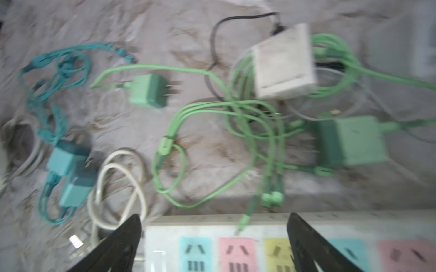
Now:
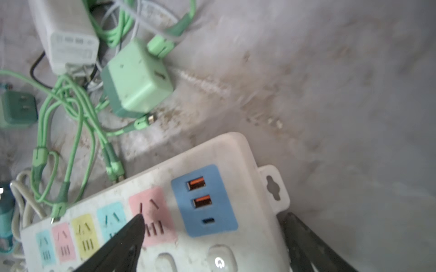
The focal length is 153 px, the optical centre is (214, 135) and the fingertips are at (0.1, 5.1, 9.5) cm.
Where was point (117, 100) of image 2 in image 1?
[340, 155]
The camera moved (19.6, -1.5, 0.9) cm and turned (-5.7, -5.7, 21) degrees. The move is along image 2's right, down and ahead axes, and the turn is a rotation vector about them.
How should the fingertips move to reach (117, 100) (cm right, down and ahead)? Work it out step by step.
Match in image 1: (340, 155)
Lens distortion: small
Without the rotation = (340, 155) rotated by (5.7, 5.7, -21) degrees = (365, 87)
Parallax in x = 365 - 117 = 248 px
Pixels from centre = 365 - 214 = 151 px
Depth = (focal length × move right - pixels from centre × move ahead) / parallax = (153 × 19.6 - 151 × 0.9) / 248 = (2998.8 - 135.9) / 248 = 2862.9 / 248 = 11.5 cm
Right of the camera ≈ -7.3 cm
Down from the camera ≈ -2.4 cm
From the fingertips = (right, down, depth) - fingertips = (-7.3, -2.4, 11.5) - (0.1, 5.1, 9.5) = (-7.4, -7.5, 2.0) cm
Between the fingers? no
